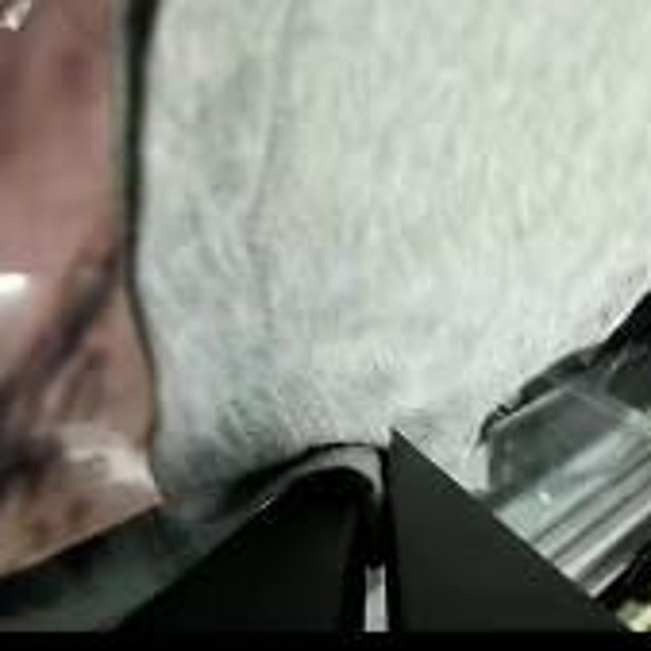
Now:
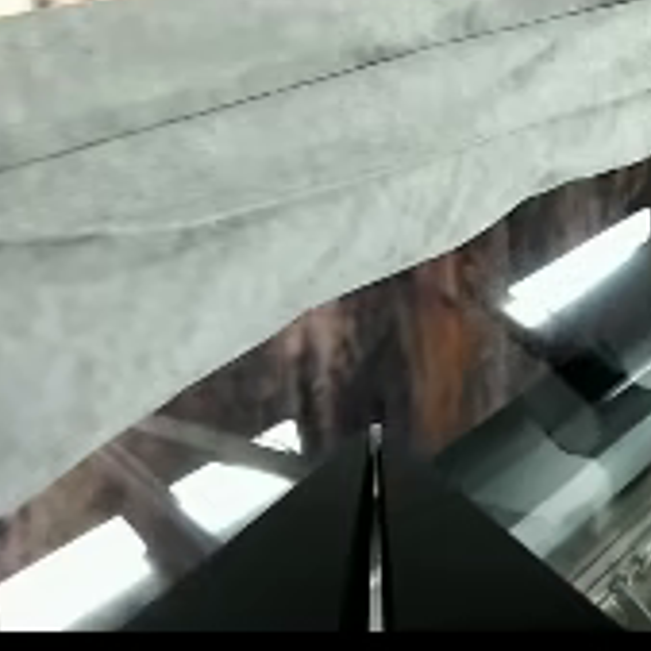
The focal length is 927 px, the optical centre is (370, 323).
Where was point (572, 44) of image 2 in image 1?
out of view
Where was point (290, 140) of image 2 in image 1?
out of view
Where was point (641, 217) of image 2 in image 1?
out of view
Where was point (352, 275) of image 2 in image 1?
out of view
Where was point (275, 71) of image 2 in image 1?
out of view
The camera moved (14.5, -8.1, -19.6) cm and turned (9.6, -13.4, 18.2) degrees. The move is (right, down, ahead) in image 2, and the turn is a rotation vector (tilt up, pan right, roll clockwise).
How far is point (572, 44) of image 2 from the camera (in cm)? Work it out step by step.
Same point in image 1: out of view, so can't triangulate
Depth by eye ≈ 45.0 cm
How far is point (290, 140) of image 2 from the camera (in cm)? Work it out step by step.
Same point in image 1: out of view, so can't triangulate
Depth by eye ≈ 35.2 cm
